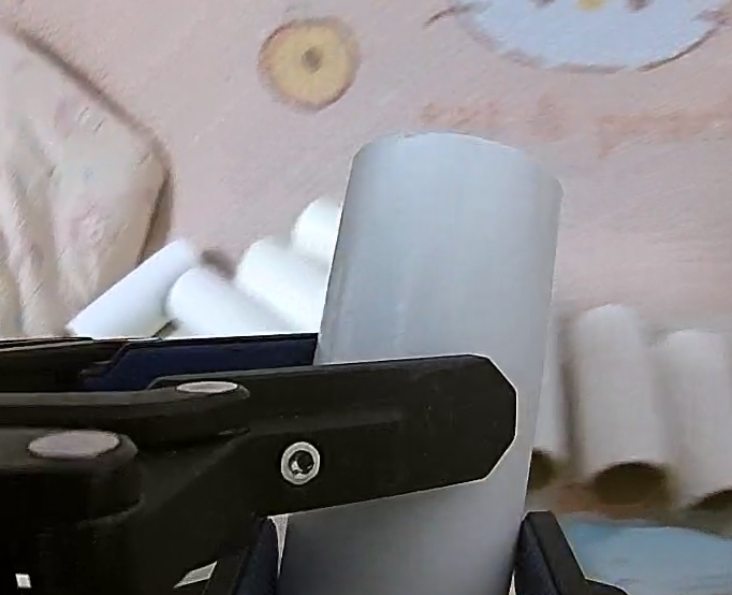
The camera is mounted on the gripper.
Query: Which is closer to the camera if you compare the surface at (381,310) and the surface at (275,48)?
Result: the surface at (381,310)
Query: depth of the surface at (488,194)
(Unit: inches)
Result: roughly 4.4 inches
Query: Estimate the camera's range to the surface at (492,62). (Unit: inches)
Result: roughly 14.8 inches
